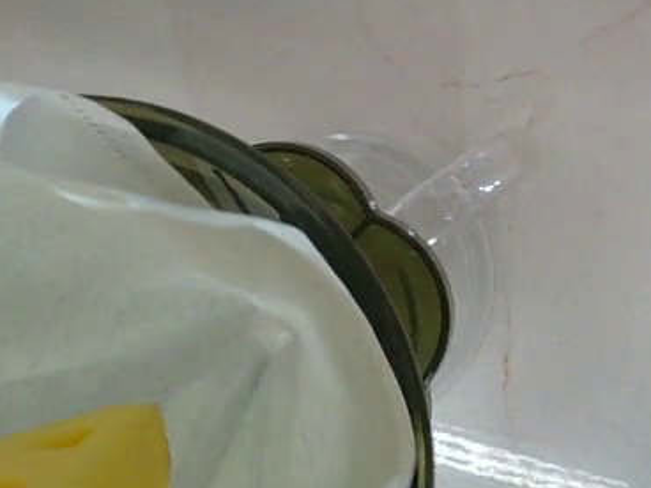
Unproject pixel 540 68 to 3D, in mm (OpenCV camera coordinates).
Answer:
(79, -65, 246)

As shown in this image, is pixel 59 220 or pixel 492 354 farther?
pixel 492 354

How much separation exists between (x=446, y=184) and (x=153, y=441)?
0.185 m

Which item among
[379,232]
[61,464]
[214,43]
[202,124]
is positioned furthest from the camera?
[214,43]

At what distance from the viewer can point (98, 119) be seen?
9.4 centimetres

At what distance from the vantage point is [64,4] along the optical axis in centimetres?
29.6

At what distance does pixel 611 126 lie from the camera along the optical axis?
0.793 ft

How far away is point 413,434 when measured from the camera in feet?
0.297

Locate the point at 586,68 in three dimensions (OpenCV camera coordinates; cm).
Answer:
(9.5, -6.4, 24.2)

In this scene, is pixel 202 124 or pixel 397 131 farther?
pixel 397 131

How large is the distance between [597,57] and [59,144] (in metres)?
0.206

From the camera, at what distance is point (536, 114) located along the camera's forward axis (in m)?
0.248

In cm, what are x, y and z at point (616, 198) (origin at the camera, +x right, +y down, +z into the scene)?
(10.7, -1.6, 24.4)

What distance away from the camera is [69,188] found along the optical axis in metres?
0.097

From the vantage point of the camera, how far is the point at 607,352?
251mm

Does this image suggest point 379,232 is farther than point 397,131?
No

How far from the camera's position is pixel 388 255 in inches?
6.61

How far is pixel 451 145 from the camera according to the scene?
0.848ft

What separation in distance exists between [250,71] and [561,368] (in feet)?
0.547

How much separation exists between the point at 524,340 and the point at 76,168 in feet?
0.663

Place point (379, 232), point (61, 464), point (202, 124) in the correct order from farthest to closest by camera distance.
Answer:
1. point (379, 232)
2. point (202, 124)
3. point (61, 464)

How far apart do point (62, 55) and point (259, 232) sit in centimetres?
24.3

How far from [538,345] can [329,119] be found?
118mm
